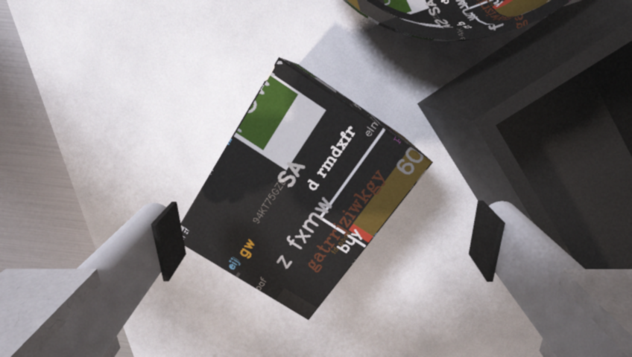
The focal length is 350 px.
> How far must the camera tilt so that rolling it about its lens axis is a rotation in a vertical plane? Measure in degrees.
74
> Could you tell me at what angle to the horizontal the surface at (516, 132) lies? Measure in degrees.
0
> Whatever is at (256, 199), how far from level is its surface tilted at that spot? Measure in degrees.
0
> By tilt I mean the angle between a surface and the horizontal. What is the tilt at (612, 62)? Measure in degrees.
90
